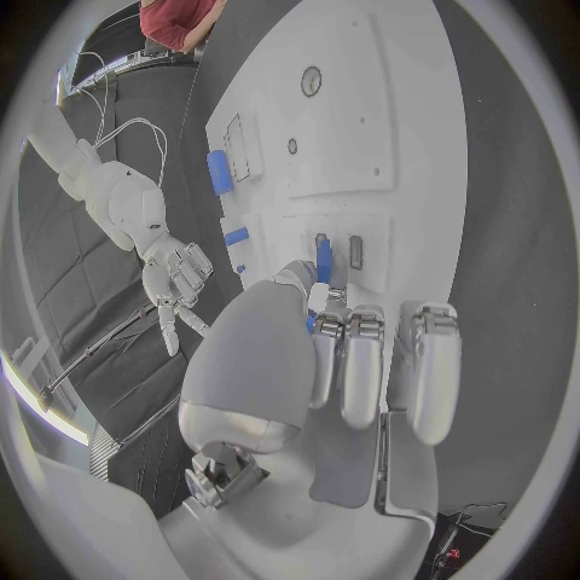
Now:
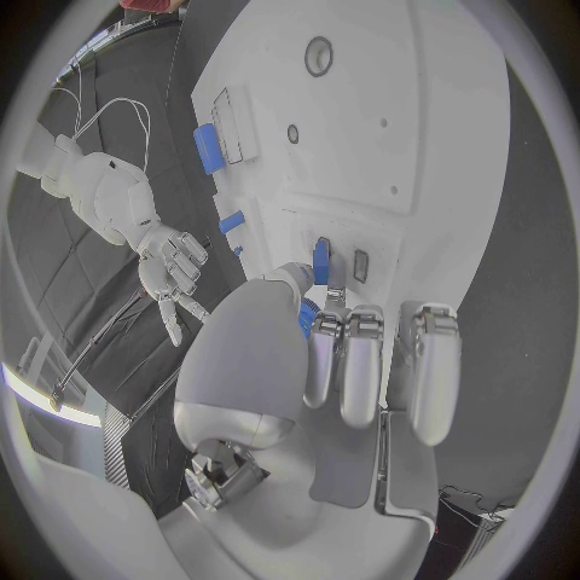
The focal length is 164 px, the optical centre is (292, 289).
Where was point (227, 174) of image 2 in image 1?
[234, 195]
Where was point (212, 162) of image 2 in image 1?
[221, 183]
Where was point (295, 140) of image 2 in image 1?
[294, 151]
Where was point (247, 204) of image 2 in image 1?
[251, 220]
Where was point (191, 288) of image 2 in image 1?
[193, 298]
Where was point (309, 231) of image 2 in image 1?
[308, 231]
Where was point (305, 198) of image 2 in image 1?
[303, 203]
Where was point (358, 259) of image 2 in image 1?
[353, 246]
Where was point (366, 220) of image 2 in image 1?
[357, 209]
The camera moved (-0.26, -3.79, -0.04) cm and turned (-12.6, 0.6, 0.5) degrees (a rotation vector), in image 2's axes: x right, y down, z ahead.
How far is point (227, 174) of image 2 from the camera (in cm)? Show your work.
Match in image 1: (234, 195)
Lens distortion: too large to triangulate
Depth ≈ 22.6 cm
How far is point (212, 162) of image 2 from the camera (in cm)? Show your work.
Match in image 1: (221, 183)
Lens distortion: too large to triangulate
Depth ≈ 19.4 cm
